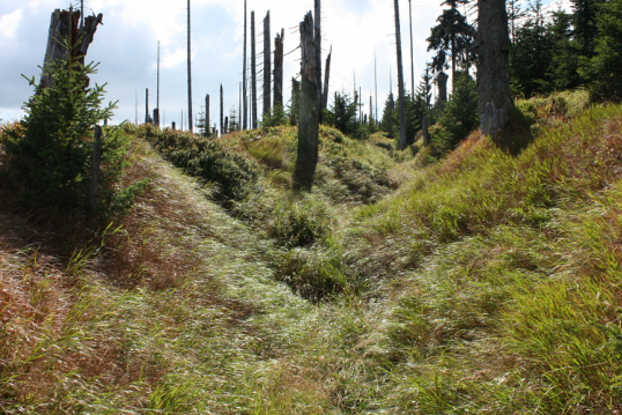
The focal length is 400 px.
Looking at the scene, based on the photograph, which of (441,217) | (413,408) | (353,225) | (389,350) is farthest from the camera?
(353,225)

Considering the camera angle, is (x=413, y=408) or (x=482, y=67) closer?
(x=413, y=408)

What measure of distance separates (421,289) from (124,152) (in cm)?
431

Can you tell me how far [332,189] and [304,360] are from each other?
264 inches

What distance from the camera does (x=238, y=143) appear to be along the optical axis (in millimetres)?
11945

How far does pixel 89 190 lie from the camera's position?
5.22m

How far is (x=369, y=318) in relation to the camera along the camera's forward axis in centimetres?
457

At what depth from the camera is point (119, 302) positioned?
3.88 m

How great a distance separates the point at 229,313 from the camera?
459cm

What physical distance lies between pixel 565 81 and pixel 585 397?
39.6ft

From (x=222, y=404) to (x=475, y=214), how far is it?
421 centimetres

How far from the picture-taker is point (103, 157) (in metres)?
5.35

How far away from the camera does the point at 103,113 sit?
5.38m

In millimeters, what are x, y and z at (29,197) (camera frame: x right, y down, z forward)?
(-3448, -127, 4756)

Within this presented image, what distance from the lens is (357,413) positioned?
10.8 feet

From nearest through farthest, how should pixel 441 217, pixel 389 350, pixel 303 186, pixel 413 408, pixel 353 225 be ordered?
pixel 413 408 < pixel 389 350 < pixel 441 217 < pixel 353 225 < pixel 303 186

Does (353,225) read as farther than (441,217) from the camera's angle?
Yes

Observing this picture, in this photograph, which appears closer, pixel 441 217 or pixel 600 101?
pixel 441 217

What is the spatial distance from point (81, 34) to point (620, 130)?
29.5 feet

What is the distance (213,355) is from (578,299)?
10.2 ft

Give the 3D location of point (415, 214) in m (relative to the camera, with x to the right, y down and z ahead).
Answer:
(1.69, 0.11, 6.51)

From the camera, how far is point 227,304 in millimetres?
4791

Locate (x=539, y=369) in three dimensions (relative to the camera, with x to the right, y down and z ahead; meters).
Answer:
(1.57, 1.11, 2.78)
